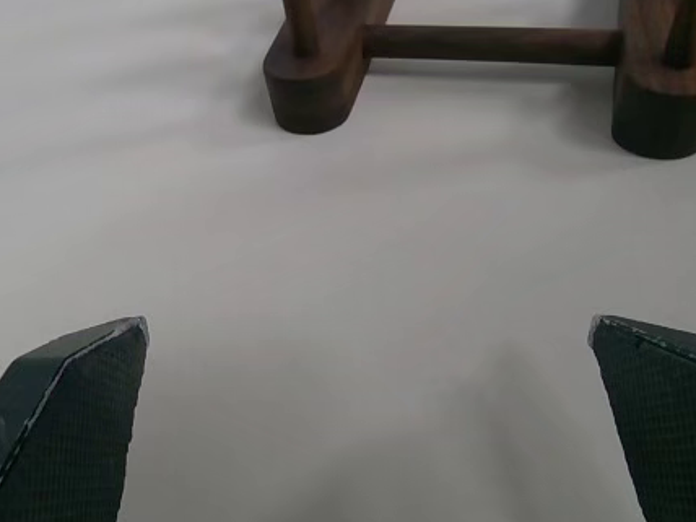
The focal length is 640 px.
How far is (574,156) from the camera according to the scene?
0.542ft

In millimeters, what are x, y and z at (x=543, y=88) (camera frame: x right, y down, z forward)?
(55, -48, 185)

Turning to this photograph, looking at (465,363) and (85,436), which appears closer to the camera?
(85,436)

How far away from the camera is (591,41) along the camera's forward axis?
17.8 cm

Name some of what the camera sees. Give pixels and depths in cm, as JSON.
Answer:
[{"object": "rack", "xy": [491, 44], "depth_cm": 18.6}]

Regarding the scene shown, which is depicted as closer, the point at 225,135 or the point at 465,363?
the point at 465,363

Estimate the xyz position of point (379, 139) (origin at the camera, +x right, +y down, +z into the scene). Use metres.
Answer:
(0.008, -0.033, 0.178)

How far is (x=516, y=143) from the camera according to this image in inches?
6.70

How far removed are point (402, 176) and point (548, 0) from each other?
0.319ft

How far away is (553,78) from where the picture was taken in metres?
0.19

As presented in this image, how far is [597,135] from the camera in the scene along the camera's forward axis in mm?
169

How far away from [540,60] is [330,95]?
60mm

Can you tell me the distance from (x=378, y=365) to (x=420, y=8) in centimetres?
14.6

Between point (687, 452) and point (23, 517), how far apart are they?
0.246 ft

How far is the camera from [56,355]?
75 millimetres

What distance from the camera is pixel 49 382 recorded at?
6.9cm

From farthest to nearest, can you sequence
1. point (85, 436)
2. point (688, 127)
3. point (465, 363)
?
1. point (688, 127)
2. point (465, 363)
3. point (85, 436)

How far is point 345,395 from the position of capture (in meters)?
0.12
